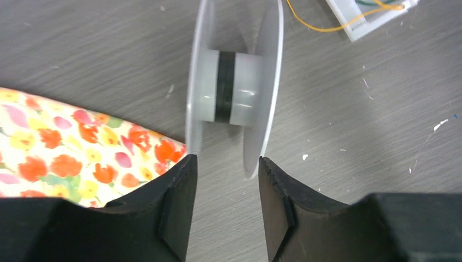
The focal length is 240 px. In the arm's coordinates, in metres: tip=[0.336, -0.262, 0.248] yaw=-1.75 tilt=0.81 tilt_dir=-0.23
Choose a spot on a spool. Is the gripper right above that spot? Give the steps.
Spool: at (233, 84)
Spot straight below the gripper: (222, 134)
Error right in the image ≈ 0.010 m
Error up in the image ≈ 0.060 m
Image right, in the arm's axes = (cos(yaw), sin(yaw)) = (cos(-1.75), sin(-1.75)) = (-0.178, -0.984)
Image up, in the arm's axes = (-sin(yaw), cos(yaw)) = (0.984, -0.178)
Move = error right × image right + error up × image up = 0.010 × (-0.178, -0.984) + 0.060 × (0.984, -0.178) = (0.057, -0.021) m
Goal = tip + move = (0.336, -0.262) + (0.057, -0.021) = (0.393, -0.283) m
Distance to move = √(0.057² + (-0.021)²) = 0.061 m
Lined up (within 0.02 m)? 0.061 ≥ 0.02, so no
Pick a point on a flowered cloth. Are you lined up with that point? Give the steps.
Flowered cloth: at (79, 155)
Spot straight below the gripper: (222, 134)
Error right in the image ≈ -0.222 m
Error up in the image ≈ -0.031 m
Image right, in the arm's axes = (cos(yaw), sin(yaw)) = (cos(-1.75), sin(-1.75)) = (-0.178, -0.984)
Image up, in the arm's axes = (-sin(yaw), cos(yaw)) = (0.984, -0.178)
Move = error right × image right + error up × image up = -0.222 × (-0.178, -0.984) + (-0.031) × (0.984, -0.178) = (0.009, 0.224) m
Goal = tip + move = (0.336, -0.262) + (0.009, 0.224) = (0.345, -0.038) m
Distance to move = √(0.009² + 0.224²) = 0.224 m
Lined up (within 0.02 m)? 0.224 ≥ 0.02, so no
